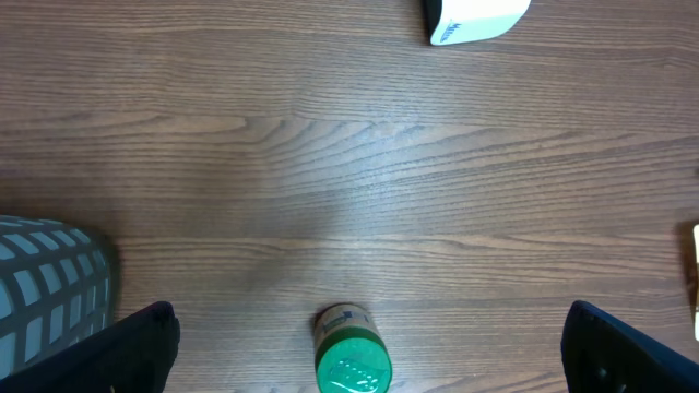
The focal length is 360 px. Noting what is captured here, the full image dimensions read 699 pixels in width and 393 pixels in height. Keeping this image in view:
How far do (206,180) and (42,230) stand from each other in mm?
134

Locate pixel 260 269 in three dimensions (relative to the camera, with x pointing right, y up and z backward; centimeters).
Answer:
(-9.4, -7.4, -36.8)

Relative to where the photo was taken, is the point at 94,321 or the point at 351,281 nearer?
the point at 94,321

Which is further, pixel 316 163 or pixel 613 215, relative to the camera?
pixel 613 215

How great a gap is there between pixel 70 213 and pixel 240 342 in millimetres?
211

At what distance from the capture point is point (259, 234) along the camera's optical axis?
36.6cm

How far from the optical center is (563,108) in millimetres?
400

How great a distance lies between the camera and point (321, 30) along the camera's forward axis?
36.3 cm

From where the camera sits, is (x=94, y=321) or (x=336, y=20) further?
(x=336, y=20)

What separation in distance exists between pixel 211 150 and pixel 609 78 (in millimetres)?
452

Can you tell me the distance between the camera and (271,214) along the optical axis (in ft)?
1.201

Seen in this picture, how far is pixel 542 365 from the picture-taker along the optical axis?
1.361 feet

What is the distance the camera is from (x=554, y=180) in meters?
0.404

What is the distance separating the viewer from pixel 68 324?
0.242 m

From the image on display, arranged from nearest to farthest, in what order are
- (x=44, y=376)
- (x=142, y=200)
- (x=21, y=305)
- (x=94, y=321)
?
1. (x=44, y=376)
2. (x=21, y=305)
3. (x=94, y=321)
4. (x=142, y=200)

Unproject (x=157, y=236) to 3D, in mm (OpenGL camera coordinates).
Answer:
(-194, -39, -354)

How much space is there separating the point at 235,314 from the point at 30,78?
30.0 centimetres

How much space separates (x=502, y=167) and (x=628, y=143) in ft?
0.528

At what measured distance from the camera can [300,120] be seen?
365mm

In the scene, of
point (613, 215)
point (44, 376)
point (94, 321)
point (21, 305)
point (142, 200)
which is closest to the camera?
point (44, 376)

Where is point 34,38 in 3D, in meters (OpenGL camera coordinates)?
(-0.298, 0.150, -0.331)

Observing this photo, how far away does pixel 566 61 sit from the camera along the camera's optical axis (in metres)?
0.398

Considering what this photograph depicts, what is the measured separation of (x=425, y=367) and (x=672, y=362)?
0.372m
